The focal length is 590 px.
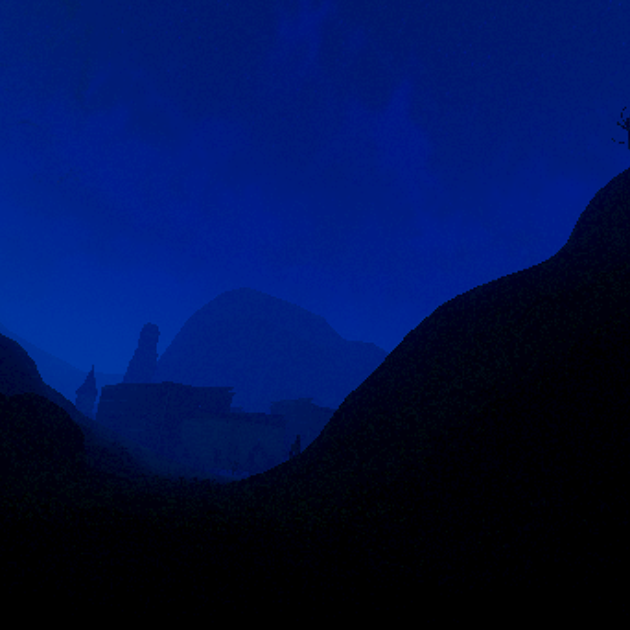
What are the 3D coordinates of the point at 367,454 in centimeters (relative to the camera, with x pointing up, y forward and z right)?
(-513, 2256, 201)

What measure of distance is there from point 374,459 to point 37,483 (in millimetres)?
10823

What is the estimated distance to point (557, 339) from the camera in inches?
734

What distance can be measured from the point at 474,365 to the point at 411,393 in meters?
3.50

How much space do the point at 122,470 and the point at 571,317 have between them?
30975 millimetres

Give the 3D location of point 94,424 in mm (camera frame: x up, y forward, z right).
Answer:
(-11370, 65133, -23050)

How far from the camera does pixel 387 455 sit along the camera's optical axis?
20.7 metres

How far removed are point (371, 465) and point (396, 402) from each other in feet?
17.4

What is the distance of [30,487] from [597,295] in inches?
755

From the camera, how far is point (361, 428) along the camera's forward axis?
25556 mm

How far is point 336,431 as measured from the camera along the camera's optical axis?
27379 mm

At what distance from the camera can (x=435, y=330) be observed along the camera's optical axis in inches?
1152

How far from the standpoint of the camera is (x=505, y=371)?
19.6 m

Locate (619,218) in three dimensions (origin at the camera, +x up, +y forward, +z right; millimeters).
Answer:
(5448, 32246, 17352)

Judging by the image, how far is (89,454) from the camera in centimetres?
3774

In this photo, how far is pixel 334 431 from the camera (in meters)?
27.6

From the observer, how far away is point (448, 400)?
71.5 feet
